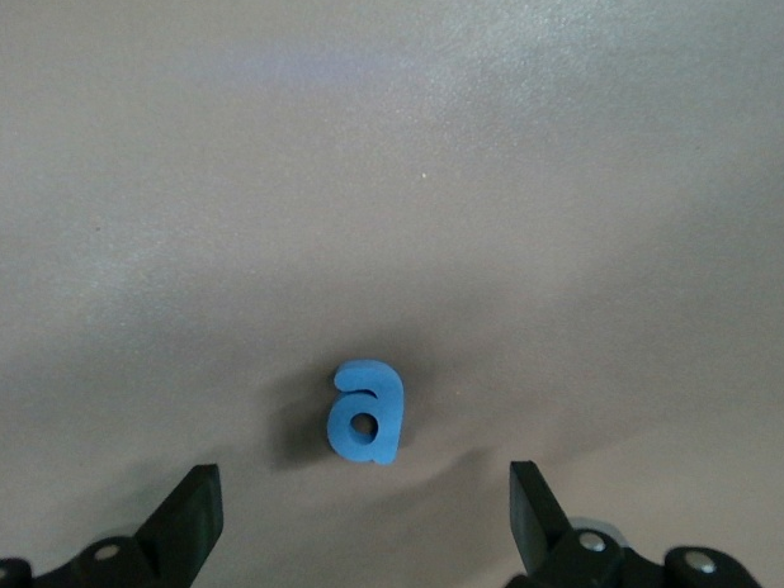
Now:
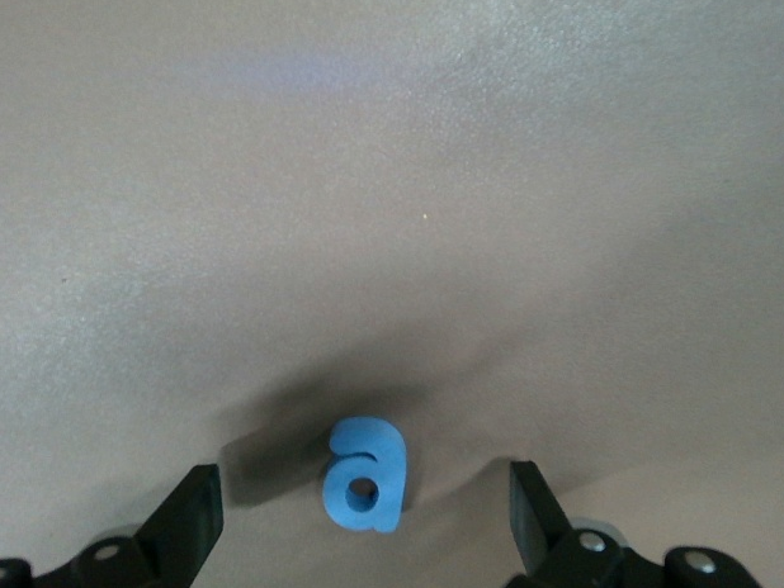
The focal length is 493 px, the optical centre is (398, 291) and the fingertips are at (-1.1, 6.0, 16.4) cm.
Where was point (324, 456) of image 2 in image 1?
[329, 393]
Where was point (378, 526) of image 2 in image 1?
[377, 459]
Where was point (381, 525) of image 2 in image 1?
[380, 457]
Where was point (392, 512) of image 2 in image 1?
[390, 446]
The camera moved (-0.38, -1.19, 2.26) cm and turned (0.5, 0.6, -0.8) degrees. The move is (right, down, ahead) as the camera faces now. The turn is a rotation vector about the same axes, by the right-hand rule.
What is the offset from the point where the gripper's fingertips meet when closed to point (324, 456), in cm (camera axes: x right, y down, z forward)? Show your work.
Match in image 1: (329, 393)
Lens distortion: small
Corrected for the turn = (329, 393) rotated by (-0.5, -0.6, 0.8) degrees = (322, 397)
Disparity in y = 397 - 456 = -59 px
Pixels from centre = 397 - 291 = 106 px
Depth = (focal length * move down - pixels from centre * move ahead) / disparity = (493 * (-1.19) - 106 * 2.26) / (-59) = (-586.67 - 239.56) / (-59) = -826.23 / (-59) = 14.0 cm
Right of the camera = (x - centre x) * depth / focal length = (324 - 398) * 14.0 / 493 = -2.1 cm
Down from the camera = (y - centre y) * depth / focal length = (456 - 291) * 14.0 / 493 = 4.7 cm
Offset = (right, down, depth) - fingertips = (-2.1, 4.7, 14.0) - (-1.1, 6.0, 16.4) = (-1.0, -1.3, -2.4) cm
Between the fingers? maybe
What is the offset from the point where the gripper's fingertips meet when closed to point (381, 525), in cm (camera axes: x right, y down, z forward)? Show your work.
Match in image 1: (380, 457)
Lens distortion: small
Corrected for the turn = (380, 457) rotated by (-0.5, -0.6, 0.8) degrees = (372, 462)
Disparity in y = 462 - 525 = -63 px
Pixels from centre = 462 - 291 = 171 px
Depth = (focal length * move down - pixels from centre * move ahead) / disparity = (493 * (-1.19) - 171 * 2.26) / (-63) = (-586.67 - 386.46) / (-63) = -973.13 / (-63) = 15.4 cm
Right of the camera = (x - centre x) * depth / focal length = (381 - 398) * 15.4 / 493 = -0.5 cm
Down from the camera = (y - centre y) * depth / focal length = (525 - 291) * 15.4 / 493 = 7.3 cm
Offset = (right, down, depth) - fingertips = (-0.5, 7.3, 15.4) - (-1.1, 6.0, 16.4) = (0.6, 1.3, -1.0) cm
Between the fingers? maybe
